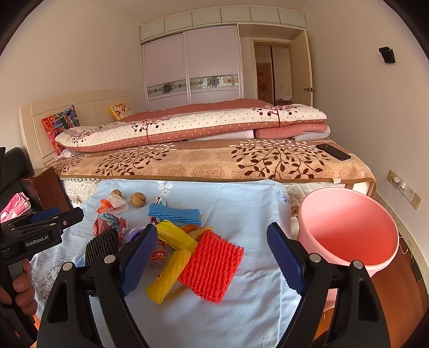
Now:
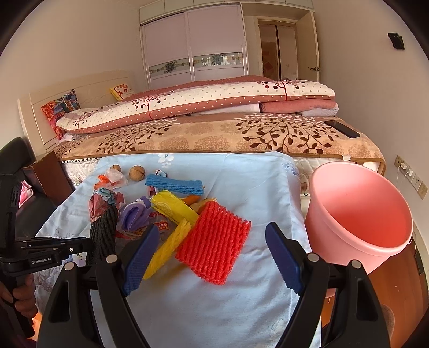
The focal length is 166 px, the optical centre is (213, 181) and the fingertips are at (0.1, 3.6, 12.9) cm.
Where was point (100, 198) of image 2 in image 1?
[104, 223]
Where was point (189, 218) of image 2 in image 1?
[189, 245]
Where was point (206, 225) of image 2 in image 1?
[203, 252]
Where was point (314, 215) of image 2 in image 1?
[303, 240]
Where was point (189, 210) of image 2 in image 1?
[188, 237]
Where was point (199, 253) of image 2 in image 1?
[198, 276]
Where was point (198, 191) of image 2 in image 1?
[196, 221]
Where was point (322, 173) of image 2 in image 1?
[312, 199]
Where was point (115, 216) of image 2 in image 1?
[118, 238]
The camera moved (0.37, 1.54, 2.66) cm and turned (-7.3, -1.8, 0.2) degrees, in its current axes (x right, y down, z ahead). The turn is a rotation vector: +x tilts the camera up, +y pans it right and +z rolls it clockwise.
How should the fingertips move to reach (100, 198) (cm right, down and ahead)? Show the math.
Same point in image 1: (104, 223)
Lens distortion: significant, but it mostly cancels in the depth
Corrected for the turn = (104, 223) rotated by (7.3, 1.8, -0.2) degrees = (114, 201)
Parallax in x = 114 - 100 = 14 px
Pixels from centre = 114 - 213 = -99 px
Depth = (focal length * move right - pixels from centre * move ahead) / parallax = (166 * 0.37 - (-99) * 2.66) / 14 = (61.42 - (-263.34)) / 14 = 324.76 / 14 = 23.2 cm
Right of the camera: about -19.1 cm
Down from the camera: about 2.8 cm
From the fingertips = (right, down, depth) - fingertips = (-19.1, 2.8, 23.2) - (0.1, 3.6, 12.9) = (-19.2, -0.8, 10.3) cm
Between the fingers? no
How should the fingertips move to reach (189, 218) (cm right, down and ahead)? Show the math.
Same point in image 1: (189, 245)
Lens distortion: small
Corrected for the turn = (189, 245) rotated by (7.3, 1.8, -0.2) degrees = (195, 222)
Parallax in x = 195 - 189 = 6 px, too small to triangulate
Estimated depth: about 20.3 cm
Right of the camera = (x - centre x) * depth / focal length = (189 - 213) * 20.3 / 166 = -2.9 cm
Down from the camera = (y - centre y) * depth / focal length = (218 - 181) * 20.3 / 166 = 4.5 cm
From the fingertips = (right, down, depth) - fingertips = (-2.9, 4.5, 20.3) - (0.1, 3.6, 12.9) = (-3.0, 0.9, 7.4) cm
Between the fingers? no
